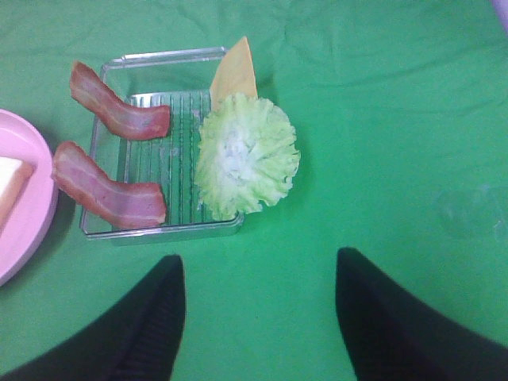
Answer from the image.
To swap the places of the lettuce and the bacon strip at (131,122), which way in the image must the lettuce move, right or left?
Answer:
Left
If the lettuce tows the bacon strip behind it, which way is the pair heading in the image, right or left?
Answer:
Right
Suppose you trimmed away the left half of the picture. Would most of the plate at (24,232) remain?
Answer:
No
